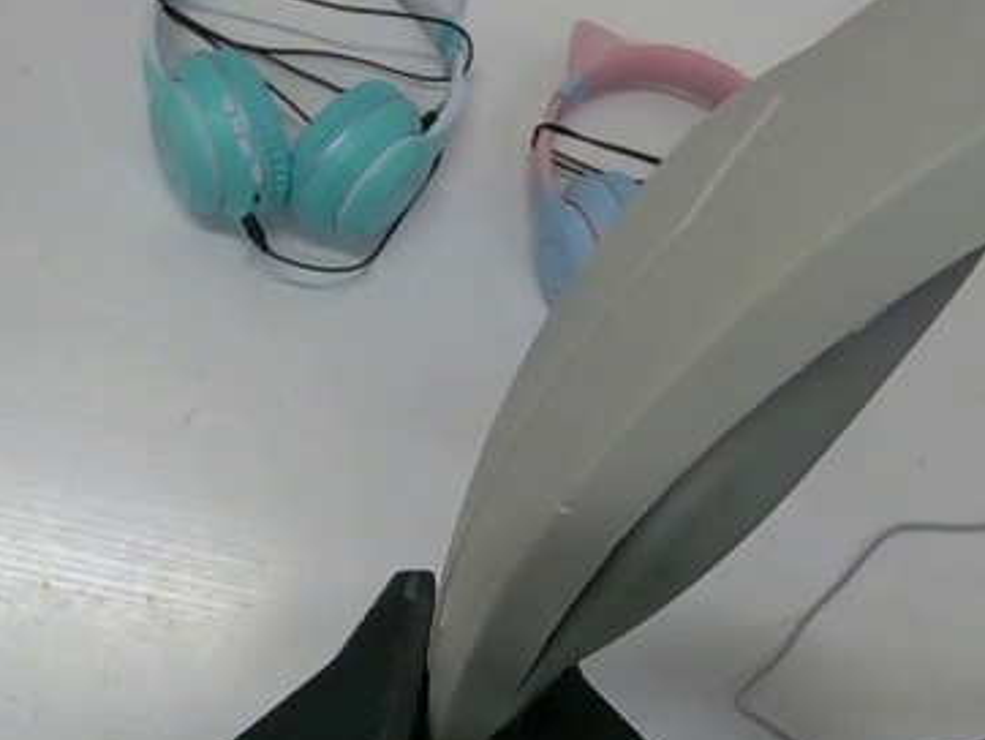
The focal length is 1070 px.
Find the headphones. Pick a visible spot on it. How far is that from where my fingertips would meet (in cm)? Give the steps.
Where the fingertips would meet: pixel (473, 603), depth ≈ 14.9 cm
Headphones: pixel (357, 167), depth ≈ 55.3 cm
Forward = object depth - fingertip depth = 55.3 - 14.9 = 40.4 cm
Right of the fingertips ≈ -7.6 cm
Down from the fingertips ≈ -18.0 cm
Straight-line distance = √(forward² + right² + down²) = √(40.4² + (-7.6)² + (-18.0)²) = 44.9 cm
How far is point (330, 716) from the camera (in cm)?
9.3
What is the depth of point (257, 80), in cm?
54.4
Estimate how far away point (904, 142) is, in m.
0.071
